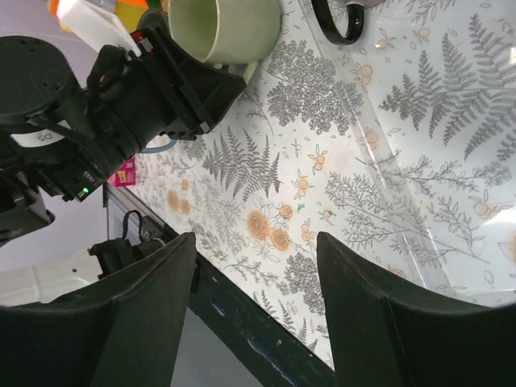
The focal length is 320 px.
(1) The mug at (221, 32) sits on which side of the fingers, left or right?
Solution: left
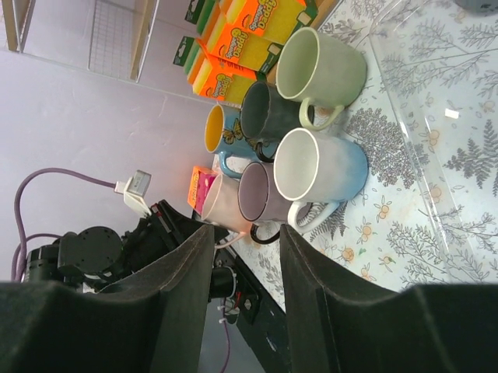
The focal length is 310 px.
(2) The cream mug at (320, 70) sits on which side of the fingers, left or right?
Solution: right
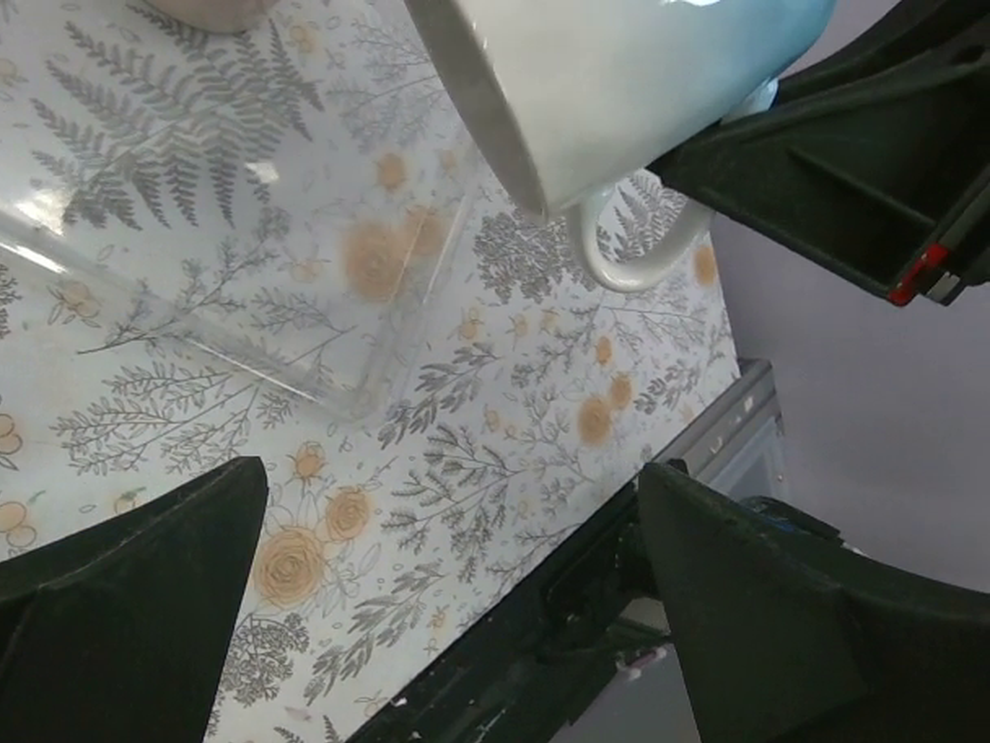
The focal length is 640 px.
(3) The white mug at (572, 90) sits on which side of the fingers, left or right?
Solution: right
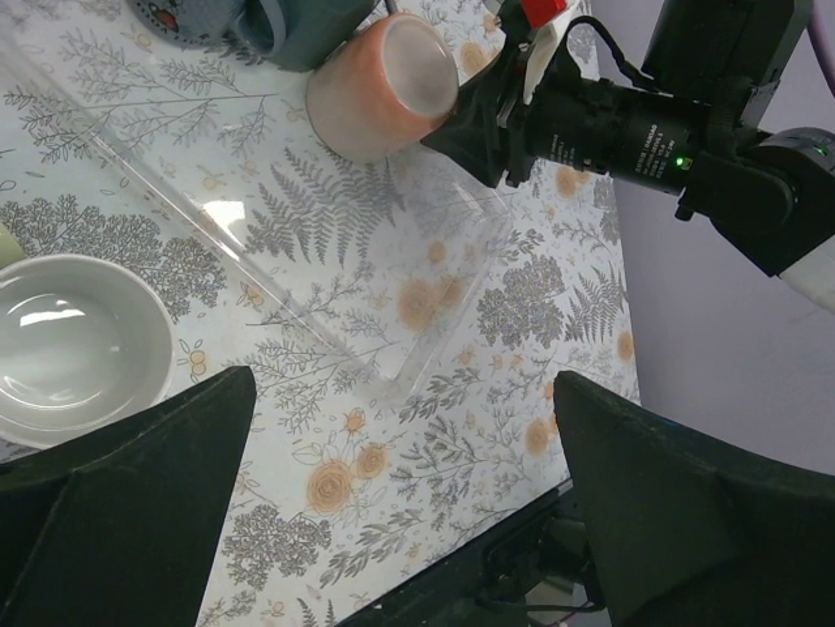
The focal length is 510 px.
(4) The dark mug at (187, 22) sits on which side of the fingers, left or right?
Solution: left
